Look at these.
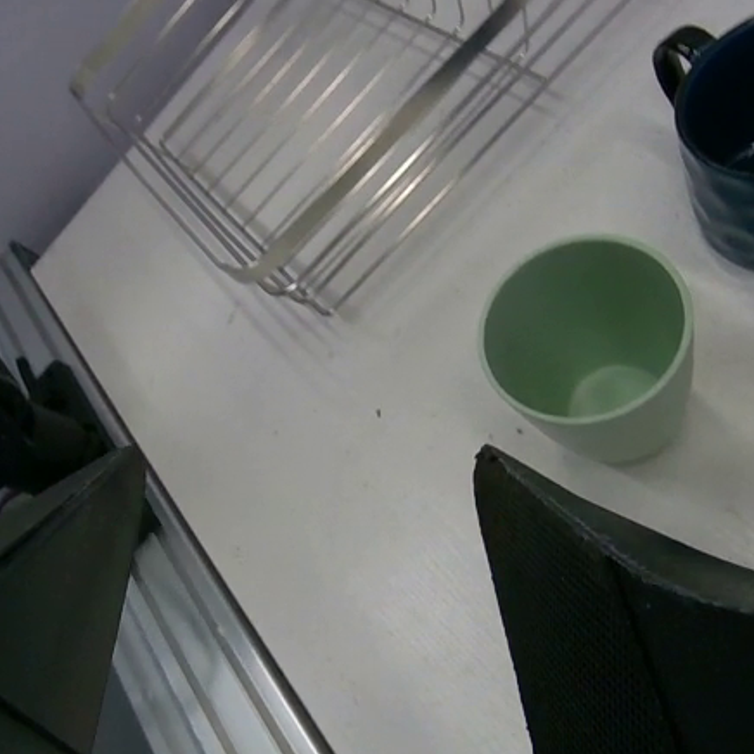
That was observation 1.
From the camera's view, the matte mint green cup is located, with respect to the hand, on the right.
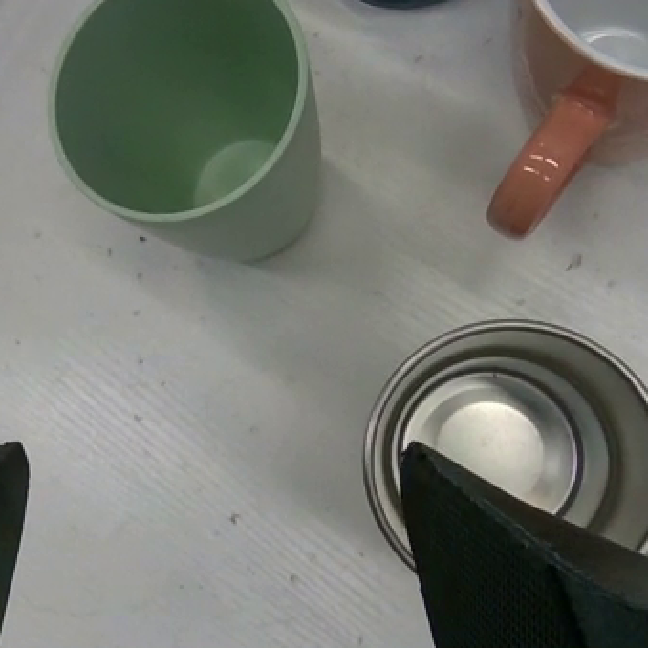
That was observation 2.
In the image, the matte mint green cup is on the left.
